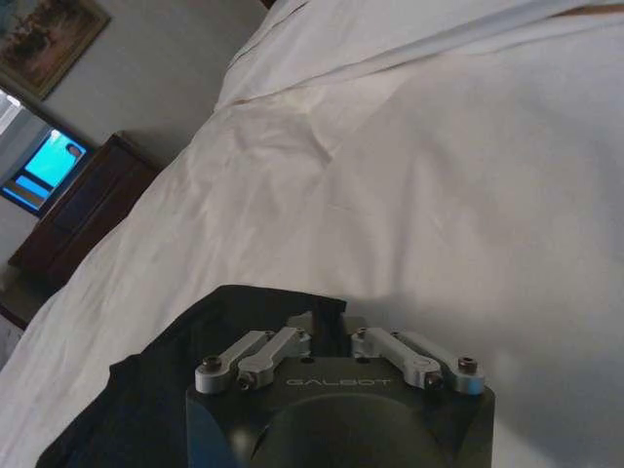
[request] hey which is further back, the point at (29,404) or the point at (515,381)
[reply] point at (29,404)
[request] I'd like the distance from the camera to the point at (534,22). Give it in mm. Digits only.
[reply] 252
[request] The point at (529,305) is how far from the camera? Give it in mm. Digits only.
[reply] 163
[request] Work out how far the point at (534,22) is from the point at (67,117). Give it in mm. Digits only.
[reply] 3370
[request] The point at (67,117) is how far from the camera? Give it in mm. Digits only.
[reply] 2873
